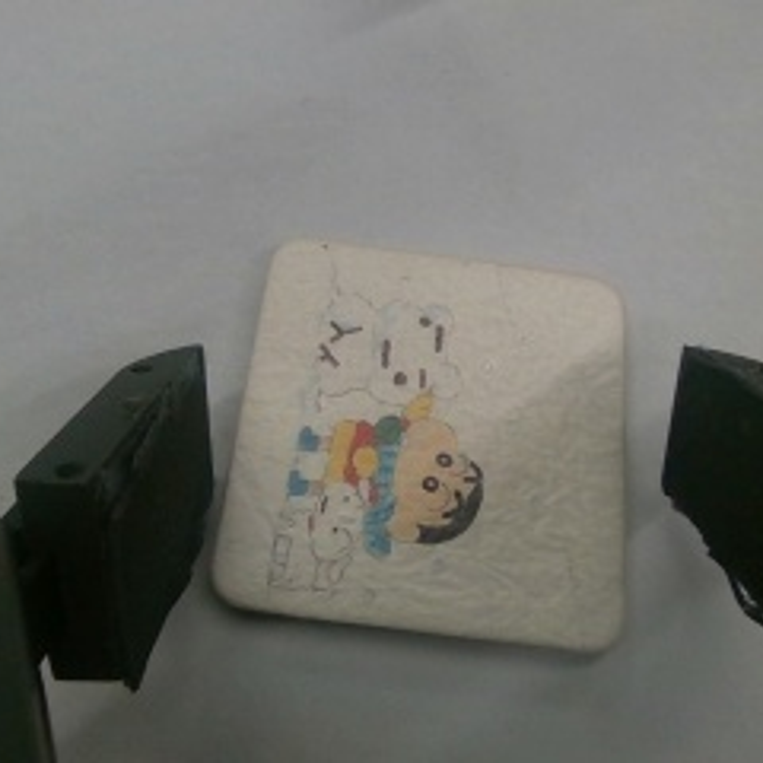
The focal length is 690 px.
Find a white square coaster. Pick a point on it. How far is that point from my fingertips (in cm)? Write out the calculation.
Where the fingertips would meet: pixel (430, 394), depth ≈ 11.2 cm
White square coaster: pixel (421, 507), depth ≈ 9.8 cm
Ahead = object depth − fingertip depth = 9.8 − 11.2 = -1.4 cm
Right of the fingertips ≈ -0.2 cm
Down from the fingertips ≈ 1.6 cm
Straight-line distance = √(ahead² + right² + down²) = √((-1.4)² + (-0.2)² + 1.6²) = 2.1 cm
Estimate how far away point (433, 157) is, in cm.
12.5
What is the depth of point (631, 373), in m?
0.113
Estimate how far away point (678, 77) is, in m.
0.133
